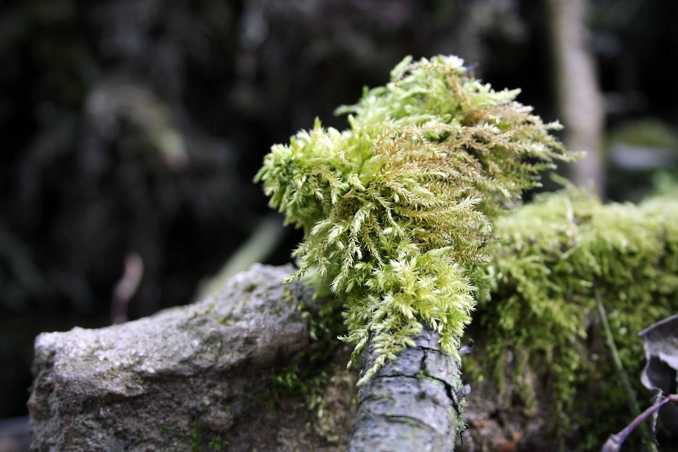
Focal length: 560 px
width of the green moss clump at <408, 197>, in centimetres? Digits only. 7.0
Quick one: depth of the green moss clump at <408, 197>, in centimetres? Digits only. 13.0
